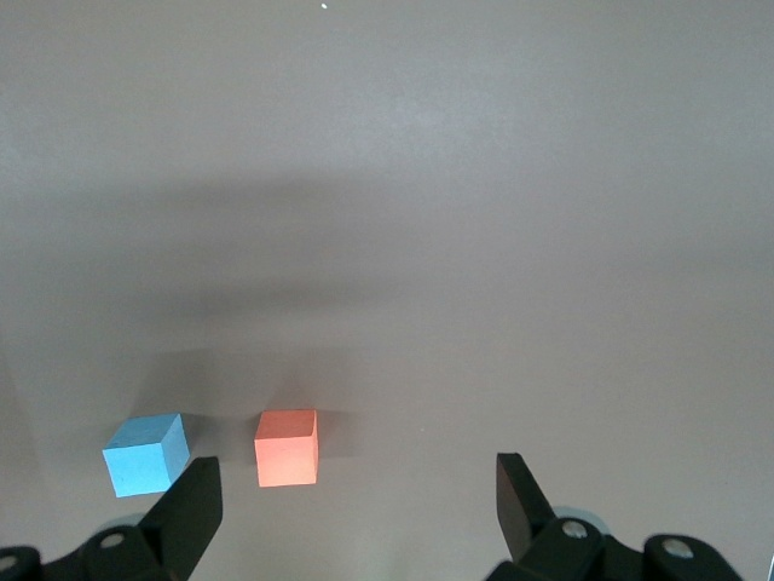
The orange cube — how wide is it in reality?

2.6 inches.

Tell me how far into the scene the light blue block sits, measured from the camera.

18.8 inches.

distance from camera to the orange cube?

19.5 inches.

